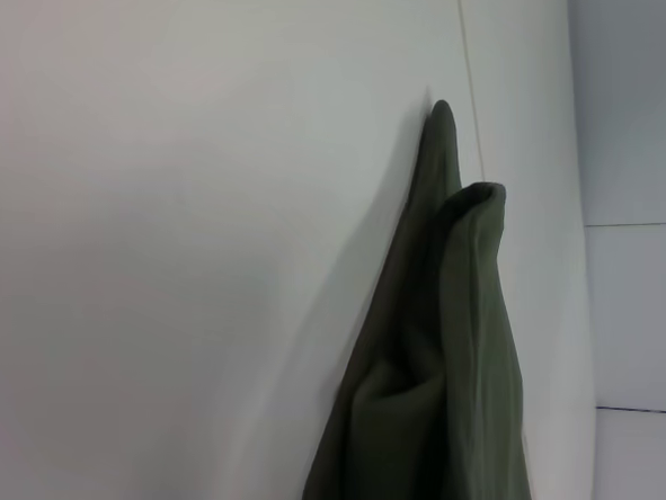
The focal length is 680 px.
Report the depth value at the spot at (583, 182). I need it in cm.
101.3
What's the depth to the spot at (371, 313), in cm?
22.4
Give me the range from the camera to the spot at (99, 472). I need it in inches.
4.5
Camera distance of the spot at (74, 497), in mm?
109
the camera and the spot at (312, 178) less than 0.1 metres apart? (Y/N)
N.
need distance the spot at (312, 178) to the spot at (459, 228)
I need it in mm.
84
